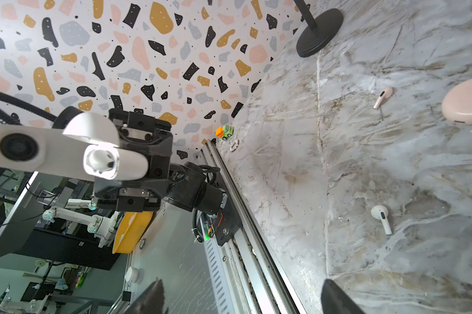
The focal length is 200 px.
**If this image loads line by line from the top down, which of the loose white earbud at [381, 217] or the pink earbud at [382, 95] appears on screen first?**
the pink earbud

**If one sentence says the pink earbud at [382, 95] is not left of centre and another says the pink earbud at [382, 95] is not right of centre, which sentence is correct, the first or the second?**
the first

